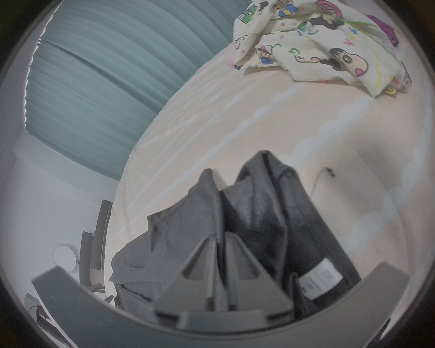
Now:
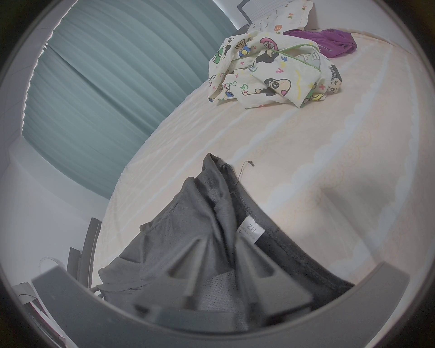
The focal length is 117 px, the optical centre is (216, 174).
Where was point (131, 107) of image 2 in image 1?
[136, 85]
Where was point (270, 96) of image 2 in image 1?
[338, 71]
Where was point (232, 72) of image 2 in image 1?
[270, 33]
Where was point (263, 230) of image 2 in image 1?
[341, 277]
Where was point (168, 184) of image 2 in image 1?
[185, 178]
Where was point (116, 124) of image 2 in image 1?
[122, 104]
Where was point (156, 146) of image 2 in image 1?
[166, 125]
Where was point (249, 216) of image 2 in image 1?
[326, 258]
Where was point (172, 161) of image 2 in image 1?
[187, 145]
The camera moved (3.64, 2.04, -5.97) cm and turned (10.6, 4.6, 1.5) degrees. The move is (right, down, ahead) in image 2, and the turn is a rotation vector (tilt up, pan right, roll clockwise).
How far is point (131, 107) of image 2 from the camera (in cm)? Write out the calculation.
Match in image 1: (136, 85)
Lens distortion: too large to triangulate
Estimated depth ≈ 106.8 cm
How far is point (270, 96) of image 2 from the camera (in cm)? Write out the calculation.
Match in image 1: (338, 71)
Lens distortion: too large to triangulate
Estimated depth ≈ 14.6 cm
